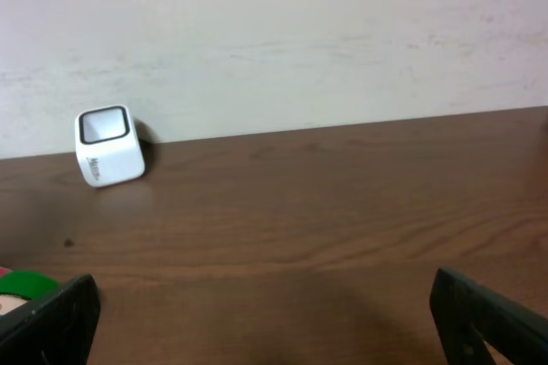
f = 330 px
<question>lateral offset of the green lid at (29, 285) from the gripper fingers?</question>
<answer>About 17.6 centimetres to the left.</answer>
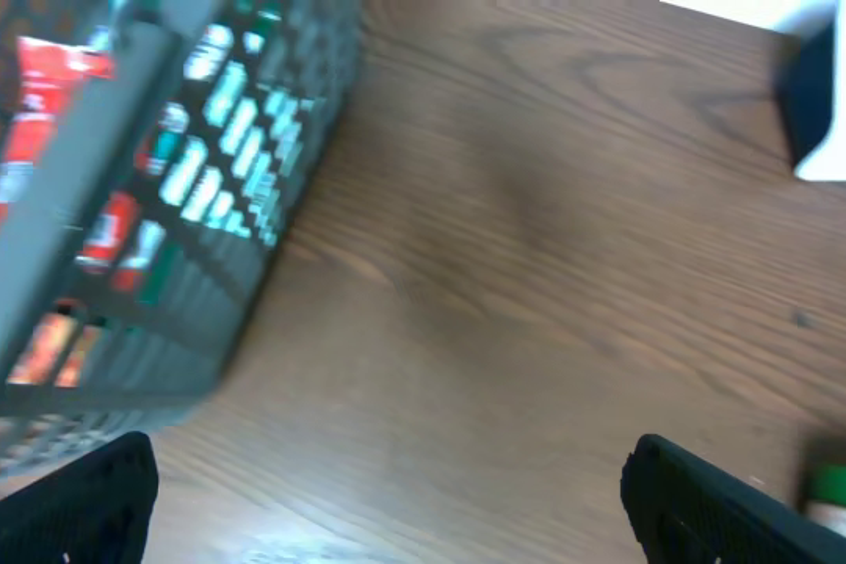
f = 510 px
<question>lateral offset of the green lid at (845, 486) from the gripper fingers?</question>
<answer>About 28.9 centimetres to the right.</answer>
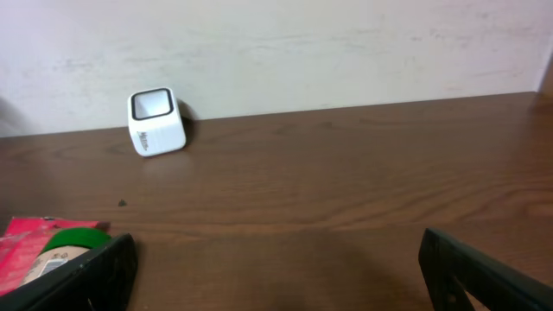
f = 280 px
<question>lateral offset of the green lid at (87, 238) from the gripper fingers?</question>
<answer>About 16.9 centimetres to the left.</answer>
